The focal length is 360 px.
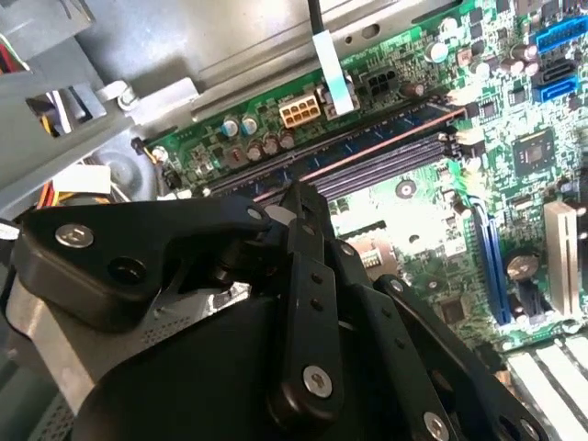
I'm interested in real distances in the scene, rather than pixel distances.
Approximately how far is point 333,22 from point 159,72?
9.4 cm

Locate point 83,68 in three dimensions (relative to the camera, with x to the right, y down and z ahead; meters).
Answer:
(-0.100, -0.072, 0.171)

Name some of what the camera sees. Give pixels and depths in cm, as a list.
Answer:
- pale ribbon tag [333,69]: 16.3 cm

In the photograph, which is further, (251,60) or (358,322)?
(251,60)

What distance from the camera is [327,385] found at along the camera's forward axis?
63 millimetres

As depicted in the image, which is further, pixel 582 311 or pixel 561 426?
pixel 582 311

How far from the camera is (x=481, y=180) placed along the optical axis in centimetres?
20.9

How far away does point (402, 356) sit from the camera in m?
0.078

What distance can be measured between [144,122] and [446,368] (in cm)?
18.2

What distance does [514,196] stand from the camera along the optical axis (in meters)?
0.215

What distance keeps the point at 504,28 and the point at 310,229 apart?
5.59 inches

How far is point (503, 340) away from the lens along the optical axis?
0.893ft

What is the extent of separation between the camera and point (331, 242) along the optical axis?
12.6 cm

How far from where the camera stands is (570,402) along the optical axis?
0.776 ft

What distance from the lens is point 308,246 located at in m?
0.110

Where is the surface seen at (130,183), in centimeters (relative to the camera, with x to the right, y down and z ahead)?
(-9.8, -2.2, 21.7)

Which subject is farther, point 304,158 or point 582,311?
point 582,311

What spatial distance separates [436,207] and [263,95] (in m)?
0.120
